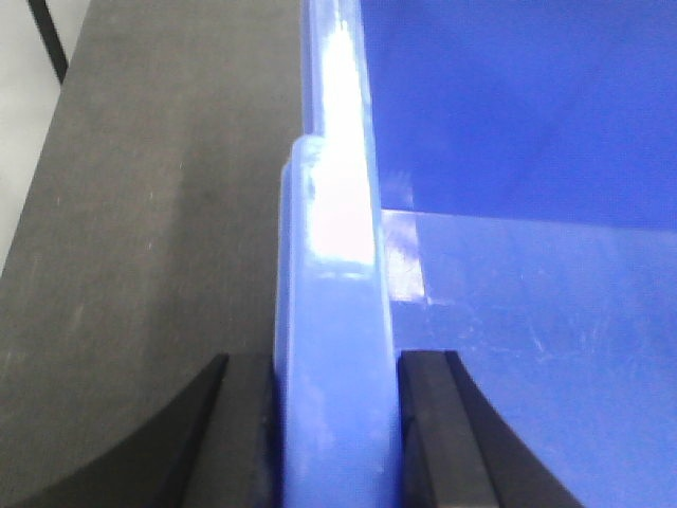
camera-to-point at x=395, y=109 distance: 26.3 cm
the point at x=327, y=290 distance from viewpoint: 9.8 cm
distance from camera to the point at x=475, y=433: 8.1 cm
depth to the point at x=639, y=470: 27.0 cm
viewer distance to the point at x=175, y=218: 46.4 cm
the point at x=403, y=266 range from camera: 32.3 cm
the point at x=306, y=179 distance to camera: 11.1 cm
distance from the point at x=395, y=109 to the point at x=175, y=218: 26.8 cm
